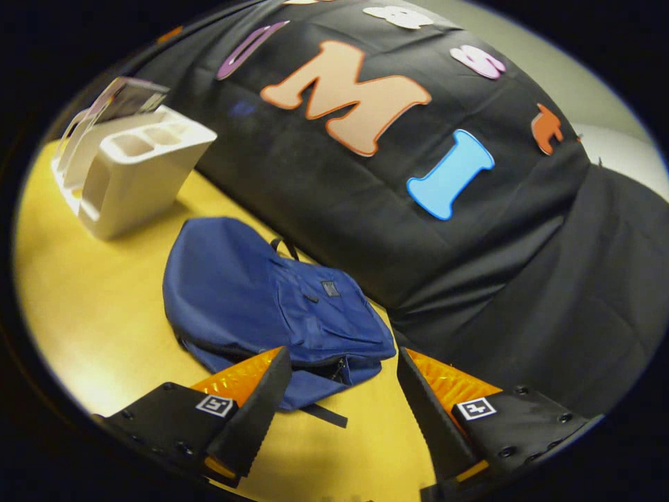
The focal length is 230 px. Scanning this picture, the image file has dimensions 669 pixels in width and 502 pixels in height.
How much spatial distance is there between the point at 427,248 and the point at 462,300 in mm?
285

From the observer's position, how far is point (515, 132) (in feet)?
1.497

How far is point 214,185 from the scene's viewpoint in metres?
0.605

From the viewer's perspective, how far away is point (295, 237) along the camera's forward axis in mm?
640

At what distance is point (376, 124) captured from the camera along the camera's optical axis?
48.0 centimetres

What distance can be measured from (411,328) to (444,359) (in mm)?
210

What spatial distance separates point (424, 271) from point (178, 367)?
2.220 ft

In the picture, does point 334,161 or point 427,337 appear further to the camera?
point 427,337

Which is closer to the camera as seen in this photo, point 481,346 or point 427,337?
point 481,346

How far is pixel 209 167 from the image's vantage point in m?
0.575

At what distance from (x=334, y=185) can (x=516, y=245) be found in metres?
0.683

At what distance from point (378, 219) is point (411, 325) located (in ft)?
1.593

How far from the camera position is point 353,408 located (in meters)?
0.262

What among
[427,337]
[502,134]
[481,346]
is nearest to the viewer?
[502,134]

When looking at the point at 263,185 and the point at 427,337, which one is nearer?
the point at 263,185

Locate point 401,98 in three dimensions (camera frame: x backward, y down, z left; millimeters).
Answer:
(-434, -454, -162)

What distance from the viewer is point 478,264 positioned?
0.647m

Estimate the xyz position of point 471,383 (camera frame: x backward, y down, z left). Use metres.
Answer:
(-0.073, 0.072, -0.064)

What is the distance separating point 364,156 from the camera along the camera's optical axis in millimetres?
526

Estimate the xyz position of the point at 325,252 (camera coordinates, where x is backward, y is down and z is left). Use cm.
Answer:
(-65.3, 0.3, 2.8)

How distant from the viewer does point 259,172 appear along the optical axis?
22.21 inches

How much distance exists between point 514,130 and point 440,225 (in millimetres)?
504

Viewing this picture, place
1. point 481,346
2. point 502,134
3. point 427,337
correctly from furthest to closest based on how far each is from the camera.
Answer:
point 427,337 → point 481,346 → point 502,134
